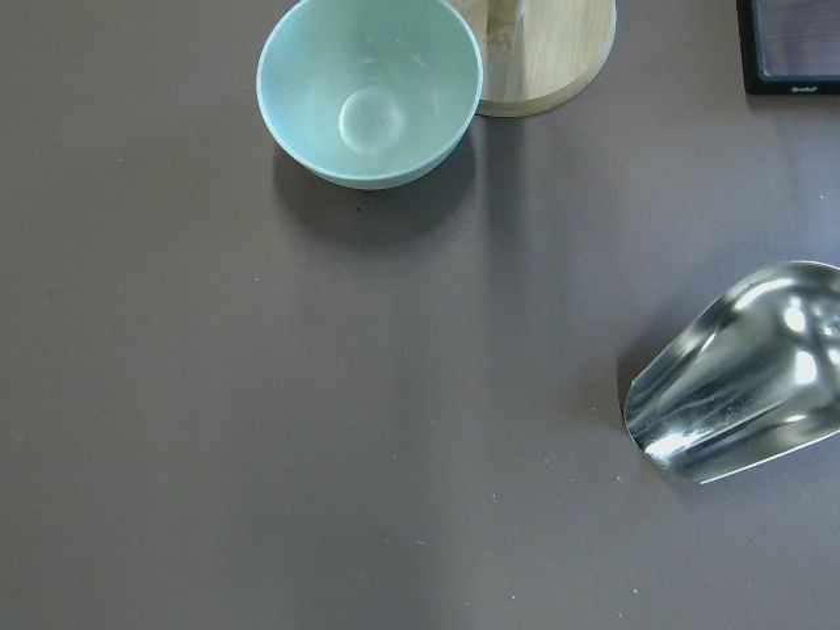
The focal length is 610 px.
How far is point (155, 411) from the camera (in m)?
0.383
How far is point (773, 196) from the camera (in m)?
0.396
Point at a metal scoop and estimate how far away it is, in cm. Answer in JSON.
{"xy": [735, 381], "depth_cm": 34.9}
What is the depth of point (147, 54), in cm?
43.4
